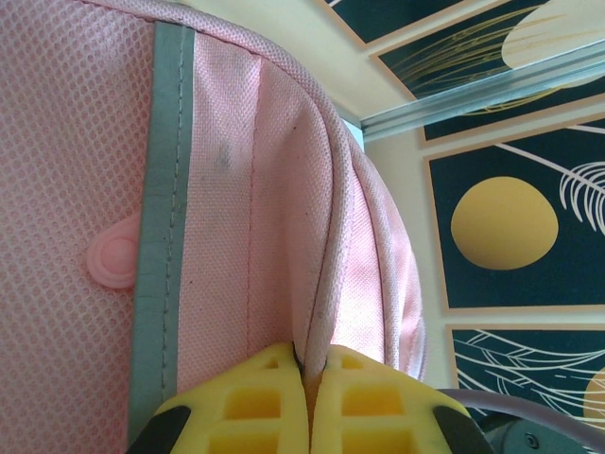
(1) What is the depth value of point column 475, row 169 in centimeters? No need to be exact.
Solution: 73
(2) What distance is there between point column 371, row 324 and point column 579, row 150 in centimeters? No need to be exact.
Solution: 73
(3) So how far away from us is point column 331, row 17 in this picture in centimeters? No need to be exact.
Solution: 49
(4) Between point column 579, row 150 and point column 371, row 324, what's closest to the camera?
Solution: point column 371, row 324
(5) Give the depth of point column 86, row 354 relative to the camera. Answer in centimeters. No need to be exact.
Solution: 9
